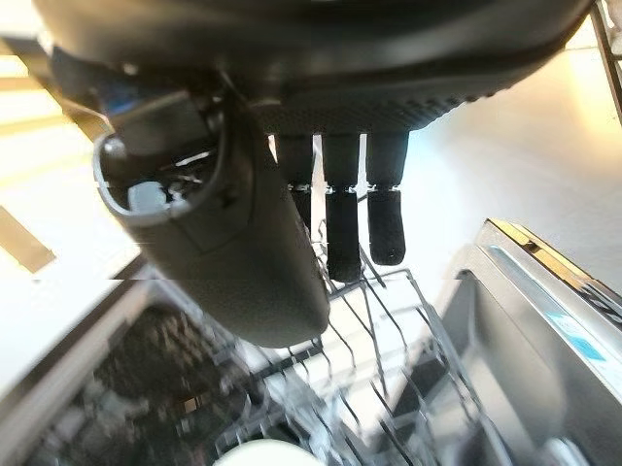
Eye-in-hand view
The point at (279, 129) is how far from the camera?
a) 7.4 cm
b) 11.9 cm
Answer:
a)
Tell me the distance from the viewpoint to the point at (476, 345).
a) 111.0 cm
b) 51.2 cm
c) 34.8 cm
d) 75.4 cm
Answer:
c)
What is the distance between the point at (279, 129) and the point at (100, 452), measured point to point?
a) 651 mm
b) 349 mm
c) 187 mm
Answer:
b)
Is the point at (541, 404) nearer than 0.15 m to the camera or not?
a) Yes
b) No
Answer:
b)
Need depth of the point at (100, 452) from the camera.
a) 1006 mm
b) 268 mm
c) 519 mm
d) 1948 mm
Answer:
b)
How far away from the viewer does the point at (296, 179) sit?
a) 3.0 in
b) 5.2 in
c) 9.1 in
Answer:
b)
